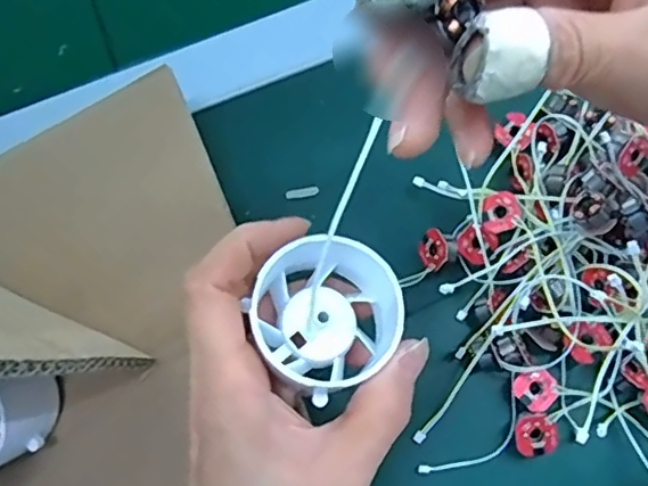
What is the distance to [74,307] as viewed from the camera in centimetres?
28.5

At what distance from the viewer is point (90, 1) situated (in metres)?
0.382

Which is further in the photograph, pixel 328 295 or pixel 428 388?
pixel 428 388

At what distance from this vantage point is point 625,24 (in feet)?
0.492

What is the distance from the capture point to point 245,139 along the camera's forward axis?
13.74 inches

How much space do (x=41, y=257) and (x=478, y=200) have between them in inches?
8.22

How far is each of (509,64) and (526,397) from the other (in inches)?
7.78

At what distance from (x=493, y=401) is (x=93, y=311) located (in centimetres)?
19.1

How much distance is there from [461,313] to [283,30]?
0.191 meters

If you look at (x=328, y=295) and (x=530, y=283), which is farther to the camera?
(x=530, y=283)

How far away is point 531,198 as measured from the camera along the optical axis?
31.0cm

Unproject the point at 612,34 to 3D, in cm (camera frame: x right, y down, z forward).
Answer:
(6.9, -5.0, 14.8)

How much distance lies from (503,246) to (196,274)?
17.5 cm

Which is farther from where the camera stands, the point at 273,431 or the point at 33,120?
the point at 33,120

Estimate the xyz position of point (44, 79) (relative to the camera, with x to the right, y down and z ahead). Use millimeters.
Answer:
(-158, -93, 366)

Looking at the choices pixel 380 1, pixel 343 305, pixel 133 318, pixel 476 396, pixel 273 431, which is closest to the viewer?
pixel 380 1

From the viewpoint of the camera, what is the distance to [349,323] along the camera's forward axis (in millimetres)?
231

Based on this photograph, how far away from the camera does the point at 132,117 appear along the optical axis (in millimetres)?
303

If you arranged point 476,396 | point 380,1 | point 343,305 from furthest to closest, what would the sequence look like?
1. point 476,396
2. point 343,305
3. point 380,1

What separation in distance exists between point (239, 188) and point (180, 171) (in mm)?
57

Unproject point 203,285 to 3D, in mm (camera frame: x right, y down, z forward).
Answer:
(-37, 13, 199)

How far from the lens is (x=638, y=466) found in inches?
11.35

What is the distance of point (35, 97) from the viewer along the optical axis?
36.1cm
